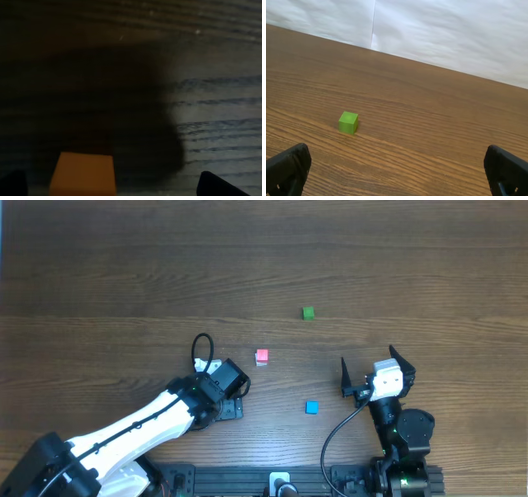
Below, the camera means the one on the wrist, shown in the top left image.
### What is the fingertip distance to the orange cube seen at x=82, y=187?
23mm

